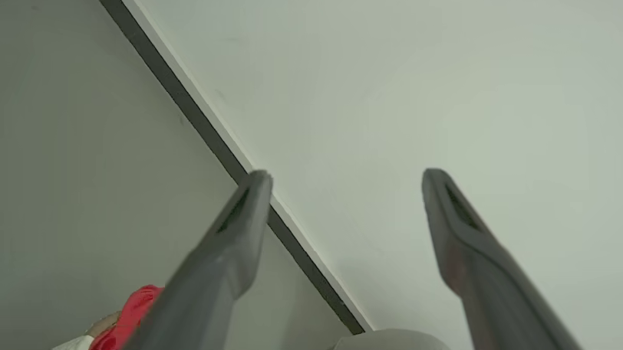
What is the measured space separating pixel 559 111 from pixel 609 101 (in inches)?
3.40

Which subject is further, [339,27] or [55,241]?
[339,27]

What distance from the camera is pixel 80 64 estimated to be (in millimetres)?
638

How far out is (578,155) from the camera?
2.290 ft

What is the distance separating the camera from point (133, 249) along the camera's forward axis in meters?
0.610

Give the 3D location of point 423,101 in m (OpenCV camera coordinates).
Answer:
(0.219, -0.143, 0.705)

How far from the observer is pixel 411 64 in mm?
674

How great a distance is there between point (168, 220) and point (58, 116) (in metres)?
0.240

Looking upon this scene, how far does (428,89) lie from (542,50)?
208 millimetres

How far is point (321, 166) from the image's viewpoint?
82.9cm

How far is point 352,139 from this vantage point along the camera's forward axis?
779mm

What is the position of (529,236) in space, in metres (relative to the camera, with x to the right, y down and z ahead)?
(0.495, 0.140, 0.817)

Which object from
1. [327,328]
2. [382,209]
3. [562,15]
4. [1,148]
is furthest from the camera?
[327,328]

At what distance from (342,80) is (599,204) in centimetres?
60.4

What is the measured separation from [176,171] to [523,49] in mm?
684

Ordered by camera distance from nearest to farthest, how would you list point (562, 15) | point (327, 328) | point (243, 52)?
point (562, 15) < point (243, 52) < point (327, 328)

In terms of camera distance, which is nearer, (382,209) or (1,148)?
(1,148)

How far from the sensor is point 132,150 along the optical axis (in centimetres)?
67.3

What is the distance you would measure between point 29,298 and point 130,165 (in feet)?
0.836

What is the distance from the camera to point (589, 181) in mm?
722

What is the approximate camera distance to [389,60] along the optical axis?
677 mm

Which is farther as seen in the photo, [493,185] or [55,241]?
[493,185]

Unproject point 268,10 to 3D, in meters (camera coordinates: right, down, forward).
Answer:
(-0.079, -0.303, 0.673)
